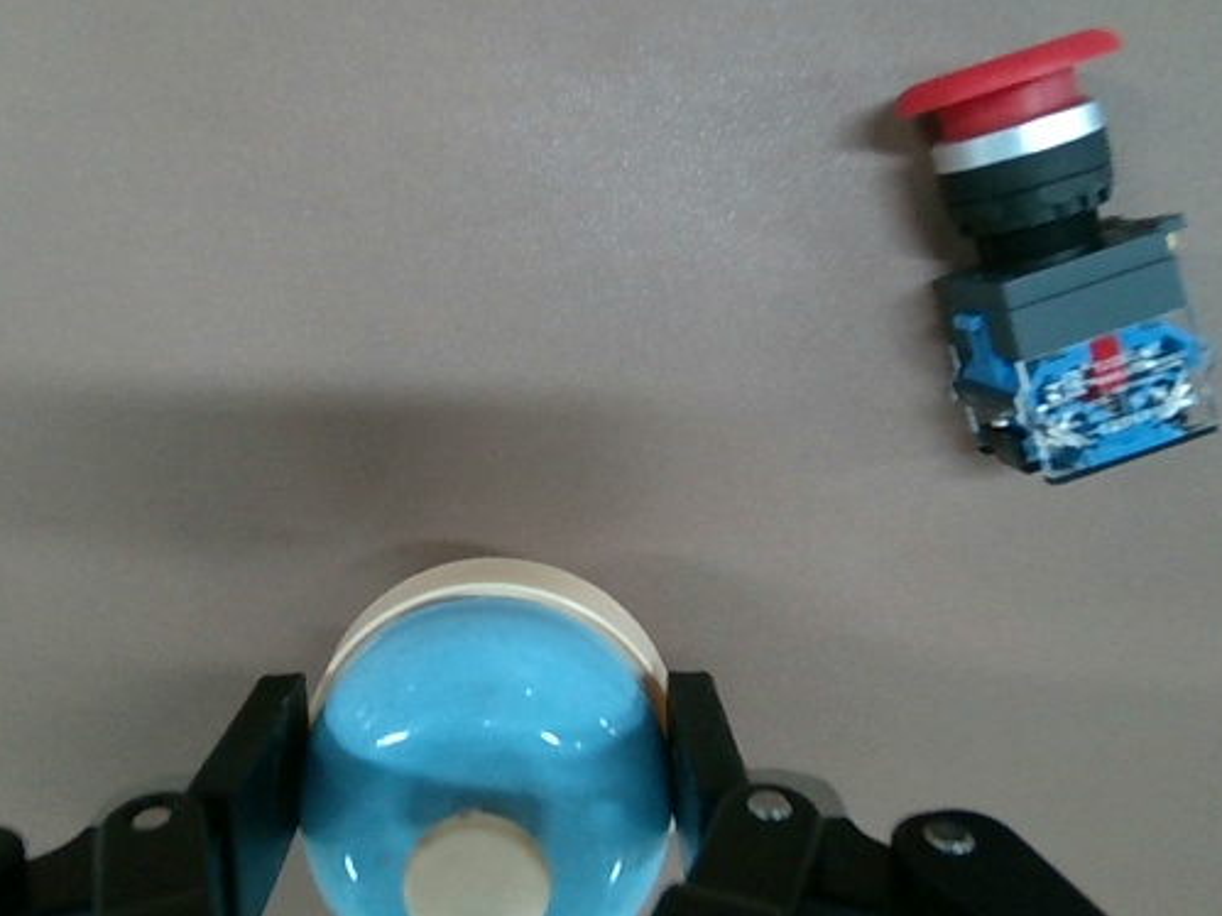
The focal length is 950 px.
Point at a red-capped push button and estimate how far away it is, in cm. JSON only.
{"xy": [1007, 91], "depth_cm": 16.4}
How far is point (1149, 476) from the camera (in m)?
0.201
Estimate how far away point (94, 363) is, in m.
0.195
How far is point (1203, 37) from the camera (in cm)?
19.2
